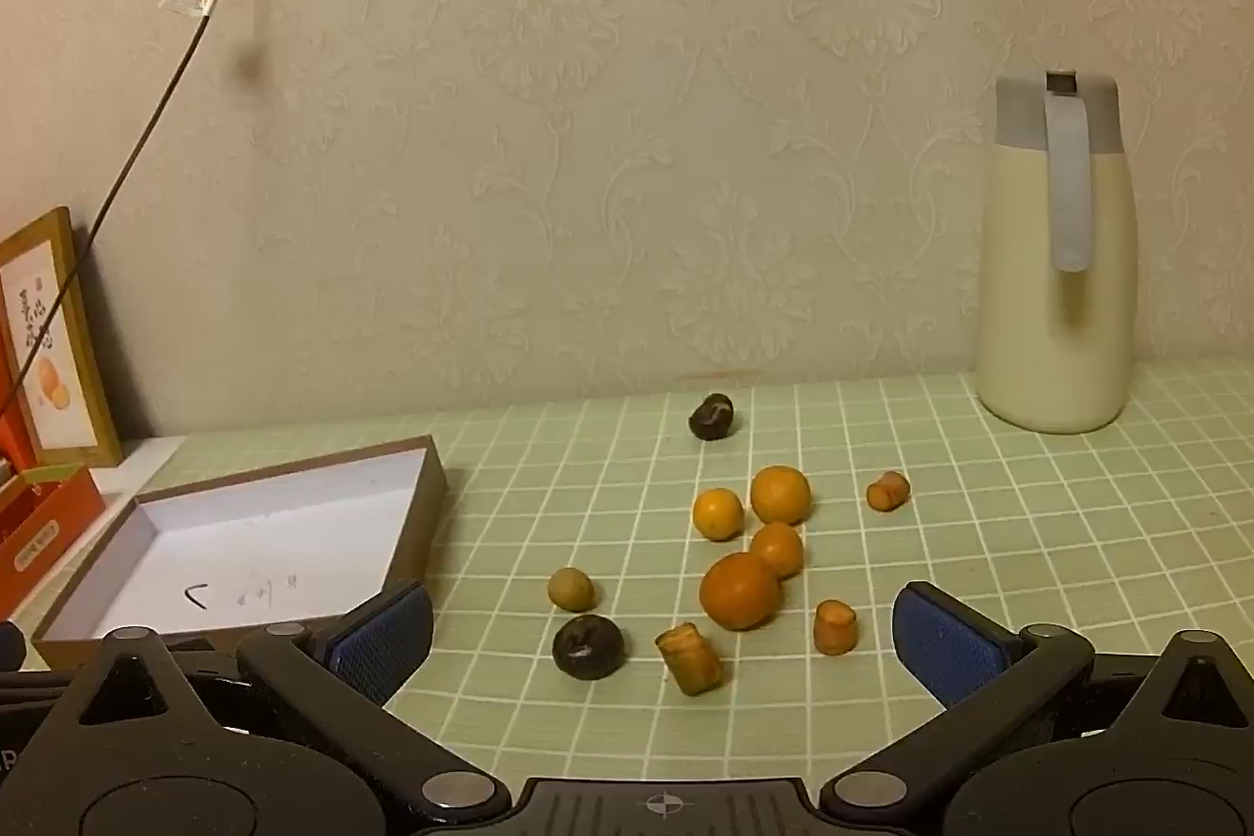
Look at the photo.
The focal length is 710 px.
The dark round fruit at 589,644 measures 3.9 cm across.
